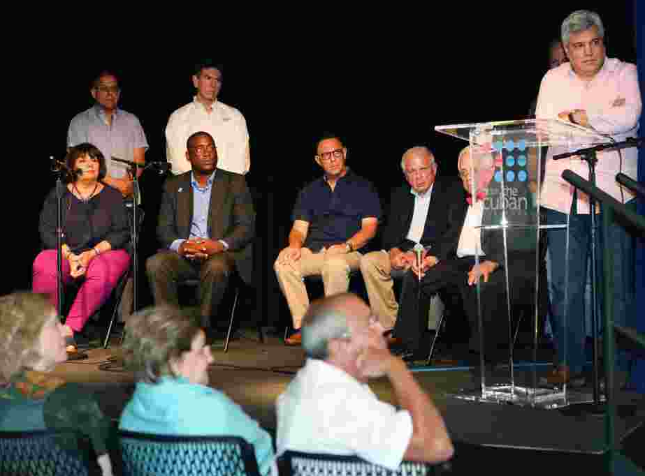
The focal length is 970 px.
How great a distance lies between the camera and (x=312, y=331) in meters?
2.18

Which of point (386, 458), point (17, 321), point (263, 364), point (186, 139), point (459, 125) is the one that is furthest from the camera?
point (186, 139)

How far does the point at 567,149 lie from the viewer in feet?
13.1

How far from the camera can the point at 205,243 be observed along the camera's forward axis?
5.85 meters

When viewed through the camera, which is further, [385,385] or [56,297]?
[56,297]

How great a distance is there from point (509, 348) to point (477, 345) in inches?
41.0

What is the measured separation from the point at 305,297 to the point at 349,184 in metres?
0.81

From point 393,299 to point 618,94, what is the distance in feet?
6.62

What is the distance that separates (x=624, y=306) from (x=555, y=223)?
1.50 ft

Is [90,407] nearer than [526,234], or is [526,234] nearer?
[90,407]

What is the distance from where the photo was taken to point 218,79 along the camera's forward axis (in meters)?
6.46

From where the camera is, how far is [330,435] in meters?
2.07

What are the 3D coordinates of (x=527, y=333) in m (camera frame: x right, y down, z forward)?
(1.28, 0.60, 6.02)

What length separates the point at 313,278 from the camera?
5.90m

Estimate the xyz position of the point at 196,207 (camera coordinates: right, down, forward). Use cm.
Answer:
(-80, -19, 614)

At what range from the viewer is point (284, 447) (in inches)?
83.0

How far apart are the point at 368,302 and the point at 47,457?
4.08m

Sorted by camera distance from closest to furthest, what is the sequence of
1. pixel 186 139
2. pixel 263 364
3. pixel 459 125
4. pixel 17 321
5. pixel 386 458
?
pixel 386 458, pixel 17 321, pixel 459 125, pixel 263 364, pixel 186 139

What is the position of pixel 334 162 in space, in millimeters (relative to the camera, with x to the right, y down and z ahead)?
(75, -480, 6144)

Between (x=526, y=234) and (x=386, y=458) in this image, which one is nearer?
(x=386, y=458)

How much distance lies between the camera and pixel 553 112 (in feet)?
14.2

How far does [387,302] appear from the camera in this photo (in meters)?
5.67

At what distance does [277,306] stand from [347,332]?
14.9 feet
